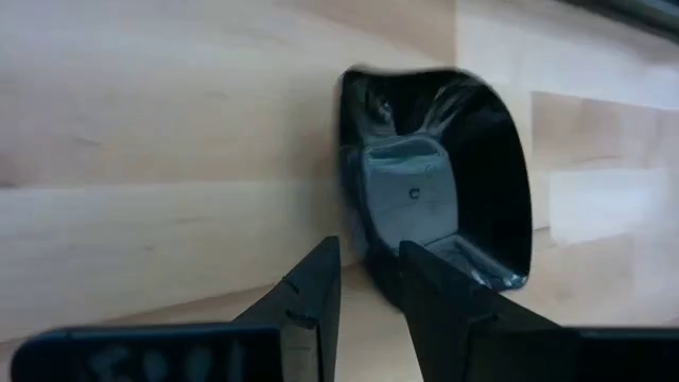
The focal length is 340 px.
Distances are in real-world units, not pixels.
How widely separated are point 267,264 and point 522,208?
98mm

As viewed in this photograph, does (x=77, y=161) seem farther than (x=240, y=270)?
No

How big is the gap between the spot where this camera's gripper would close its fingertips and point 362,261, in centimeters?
2.6

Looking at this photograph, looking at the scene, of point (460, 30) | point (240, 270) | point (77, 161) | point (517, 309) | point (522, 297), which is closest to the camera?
point (517, 309)

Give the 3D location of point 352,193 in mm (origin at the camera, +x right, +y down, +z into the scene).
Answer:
(3, 0, 111)

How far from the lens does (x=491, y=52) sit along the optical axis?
0.552 ft

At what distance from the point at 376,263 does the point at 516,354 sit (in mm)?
74

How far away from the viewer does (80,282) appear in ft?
0.30

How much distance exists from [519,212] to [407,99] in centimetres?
6.4

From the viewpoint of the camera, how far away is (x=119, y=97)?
0.10 metres

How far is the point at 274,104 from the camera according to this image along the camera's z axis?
118 mm

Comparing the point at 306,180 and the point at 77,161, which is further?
the point at 306,180

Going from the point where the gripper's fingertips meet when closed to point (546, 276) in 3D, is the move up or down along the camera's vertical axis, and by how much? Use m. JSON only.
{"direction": "down", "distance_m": 0.028}

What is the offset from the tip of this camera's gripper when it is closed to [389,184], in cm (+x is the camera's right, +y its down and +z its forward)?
(0.6, -2.2, 0.6)

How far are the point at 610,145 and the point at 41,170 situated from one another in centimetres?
28.9

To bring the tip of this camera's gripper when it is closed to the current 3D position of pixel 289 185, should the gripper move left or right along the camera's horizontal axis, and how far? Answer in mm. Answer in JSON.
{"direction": "left", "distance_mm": 29}

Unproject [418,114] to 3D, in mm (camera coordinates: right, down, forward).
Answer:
(26, -27, 117)

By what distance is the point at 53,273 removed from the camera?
91 mm

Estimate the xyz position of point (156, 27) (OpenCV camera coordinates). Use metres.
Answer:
(-0.055, -0.049, 0.101)

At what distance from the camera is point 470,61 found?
0.530 feet

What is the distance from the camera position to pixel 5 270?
3.39 inches

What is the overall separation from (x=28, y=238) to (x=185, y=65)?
6.3 centimetres

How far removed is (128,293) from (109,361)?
2.88 inches

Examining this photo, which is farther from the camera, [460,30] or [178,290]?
[460,30]

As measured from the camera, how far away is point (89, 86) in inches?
3.68

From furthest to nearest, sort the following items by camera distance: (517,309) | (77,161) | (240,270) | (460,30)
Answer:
(460,30) → (240,270) → (77,161) → (517,309)

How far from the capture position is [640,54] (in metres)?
0.24
